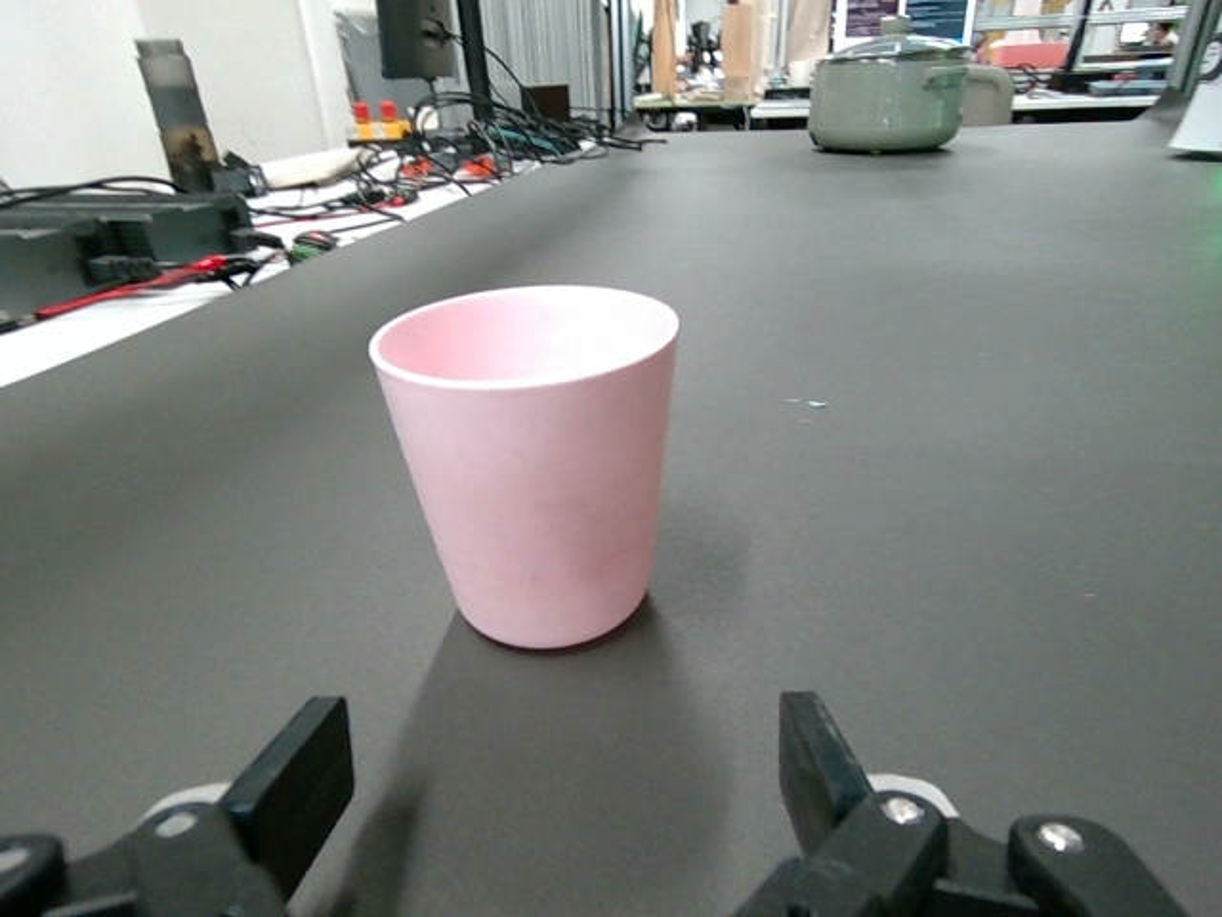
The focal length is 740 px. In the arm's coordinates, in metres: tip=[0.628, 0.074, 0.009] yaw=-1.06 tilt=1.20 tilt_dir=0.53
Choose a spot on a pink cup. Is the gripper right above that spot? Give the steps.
Pink cup: at (527, 396)
Where the gripper would land: (572, 764)
Offset right in the picture: about -0.002 m
Offset up in the picture: about 0.024 m
Picture right, in the arm's axes = (cos(yaw), sin(yaw)) = (cos(-1.06), sin(-1.06)) = (0.489, -0.872)
Picture up, in the arm's axes = (-sin(yaw), cos(yaw)) = (0.872, 0.489)
Move = offset right * picture right + offset up * picture up = -0.002 * (0.489, -0.872) + 0.024 * (0.872, 0.489) = (0.020, 0.013) m
Goal = tip + move = (0.628, 0.074) + (0.020, 0.013) = (0.648, 0.087) m
Length of the move = sqrt(0.020^2 + 0.013^2) = 0.024 m
Lined up (within 0.02 m)? 0.024 >= 0.02, so no
